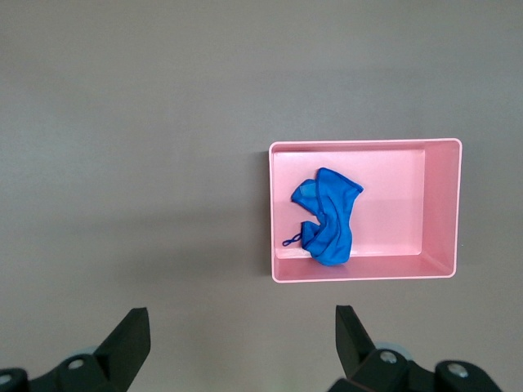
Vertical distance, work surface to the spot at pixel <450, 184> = 0.074 m.
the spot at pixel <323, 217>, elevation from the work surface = 0.023 m.
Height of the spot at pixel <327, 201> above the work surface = 0.027 m.
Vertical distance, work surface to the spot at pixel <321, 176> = 0.017 m.
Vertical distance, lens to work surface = 0.623 m.
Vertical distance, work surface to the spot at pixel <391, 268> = 0.058 m.
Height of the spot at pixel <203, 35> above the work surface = 0.000 m.
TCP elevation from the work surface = 0.468 m.
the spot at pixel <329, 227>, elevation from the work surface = 0.032 m.
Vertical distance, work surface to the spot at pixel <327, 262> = 0.043 m.
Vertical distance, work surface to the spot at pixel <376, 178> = 0.000 m.
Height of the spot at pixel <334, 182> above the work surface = 0.019 m.
